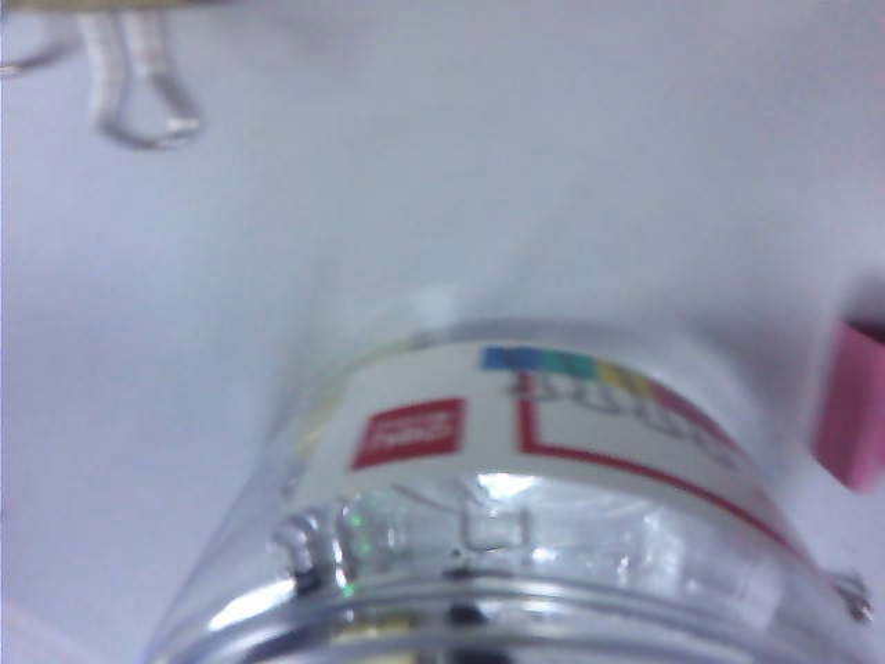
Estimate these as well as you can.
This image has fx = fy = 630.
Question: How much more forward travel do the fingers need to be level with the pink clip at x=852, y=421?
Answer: 1.9 cm.

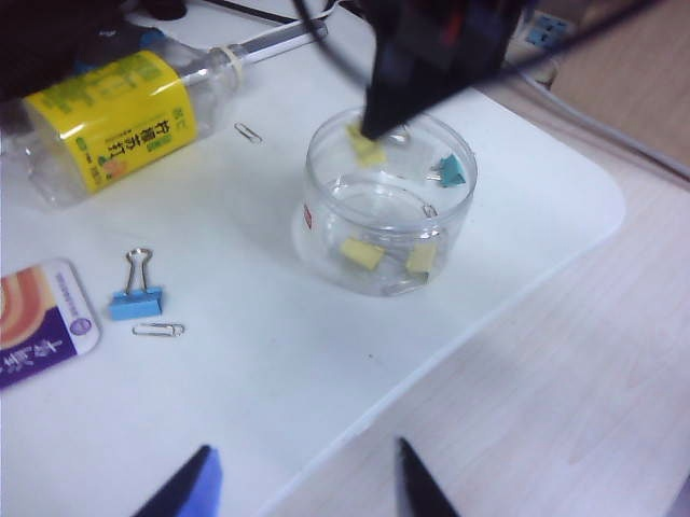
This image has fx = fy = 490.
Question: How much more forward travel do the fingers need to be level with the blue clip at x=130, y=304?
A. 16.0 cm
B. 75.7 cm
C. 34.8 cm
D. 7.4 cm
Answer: A.

